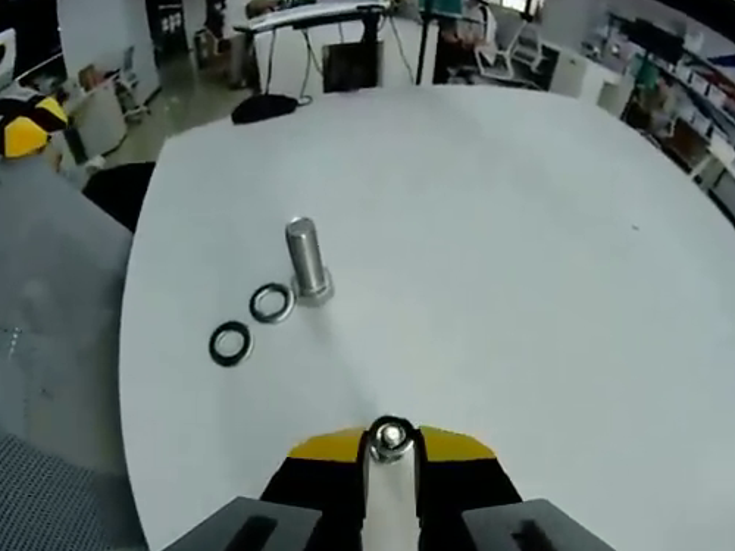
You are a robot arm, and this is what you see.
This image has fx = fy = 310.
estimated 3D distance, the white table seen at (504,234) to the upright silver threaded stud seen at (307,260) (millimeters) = 191
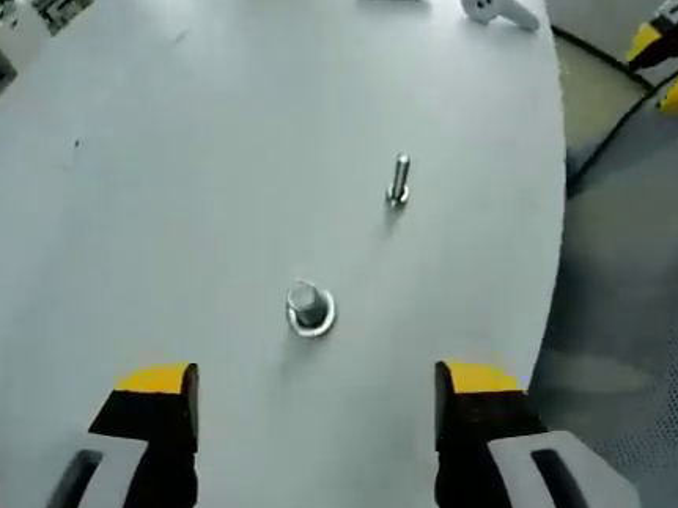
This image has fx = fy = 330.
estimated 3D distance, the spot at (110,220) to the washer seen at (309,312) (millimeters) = 254
